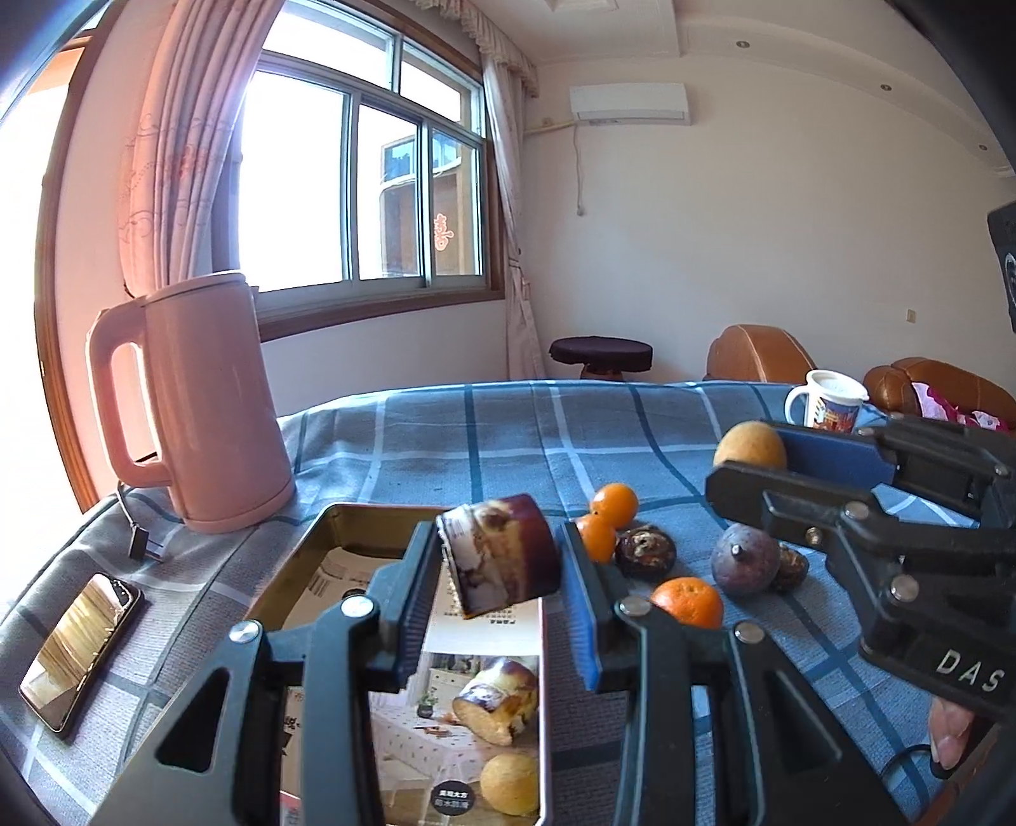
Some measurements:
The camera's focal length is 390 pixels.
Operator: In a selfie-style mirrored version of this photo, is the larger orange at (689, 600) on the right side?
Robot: no
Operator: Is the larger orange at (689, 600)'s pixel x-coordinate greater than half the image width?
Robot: yes
